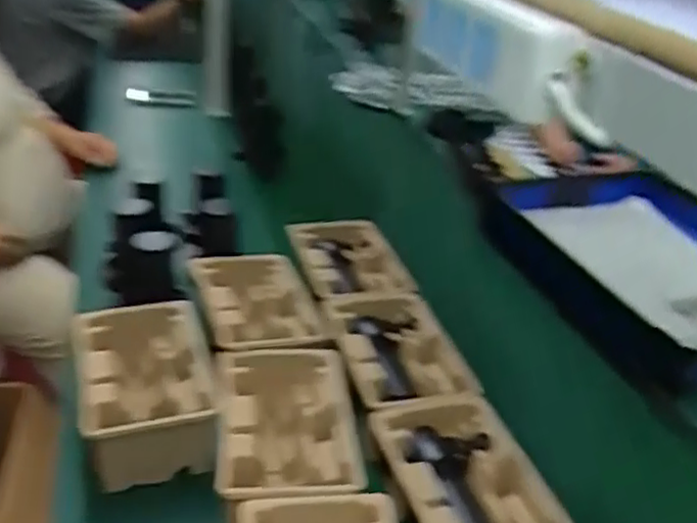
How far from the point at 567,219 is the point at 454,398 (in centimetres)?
83.2

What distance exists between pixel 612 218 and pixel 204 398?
43.40 inches

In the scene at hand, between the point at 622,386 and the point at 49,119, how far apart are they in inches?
46.88

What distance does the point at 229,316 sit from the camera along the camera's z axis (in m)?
0.914

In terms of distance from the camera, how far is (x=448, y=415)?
0.831 m

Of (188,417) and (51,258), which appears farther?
(51,258)

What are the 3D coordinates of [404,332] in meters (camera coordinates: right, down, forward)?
(0.076, 0.098, 0.955)

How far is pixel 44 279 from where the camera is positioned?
1319 millimetres

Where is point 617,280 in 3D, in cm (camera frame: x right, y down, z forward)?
(64.5, 4.5, 166.4)

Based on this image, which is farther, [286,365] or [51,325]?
[51,325]

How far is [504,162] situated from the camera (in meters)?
1.796

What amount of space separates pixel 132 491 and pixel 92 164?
79.0cm

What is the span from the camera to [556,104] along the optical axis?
1.316 ft

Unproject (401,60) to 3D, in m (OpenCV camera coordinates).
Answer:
(0.150, -0.572, 1.980)

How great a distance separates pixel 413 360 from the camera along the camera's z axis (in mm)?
946

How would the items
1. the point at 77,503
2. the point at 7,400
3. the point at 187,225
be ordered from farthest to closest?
the point at 7,400, the point at 187,225, the point at 77,503

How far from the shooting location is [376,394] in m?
0.848

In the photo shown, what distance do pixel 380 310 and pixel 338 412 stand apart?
205 mm

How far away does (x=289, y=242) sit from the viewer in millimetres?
1113

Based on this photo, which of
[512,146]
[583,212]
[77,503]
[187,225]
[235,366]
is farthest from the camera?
[512,146]

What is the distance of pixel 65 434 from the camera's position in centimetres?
69.2

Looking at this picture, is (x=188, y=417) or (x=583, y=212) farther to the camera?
(x=583, y=212)

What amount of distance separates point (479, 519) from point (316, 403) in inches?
9.16
